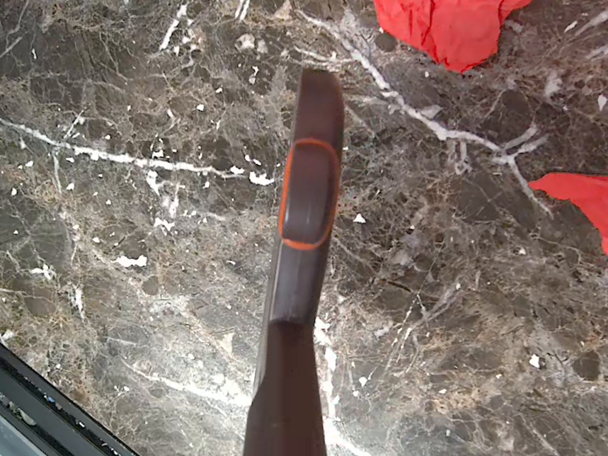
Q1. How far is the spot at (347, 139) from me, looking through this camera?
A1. about 37.1 centimetres

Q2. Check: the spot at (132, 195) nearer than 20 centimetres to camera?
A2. nope

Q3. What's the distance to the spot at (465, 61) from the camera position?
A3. about 34.7 centimetres

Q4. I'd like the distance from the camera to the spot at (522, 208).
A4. about 32.8 centimetres

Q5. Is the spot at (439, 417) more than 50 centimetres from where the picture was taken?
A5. nope

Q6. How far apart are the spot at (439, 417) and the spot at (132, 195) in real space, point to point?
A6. about 30.4 centimetres

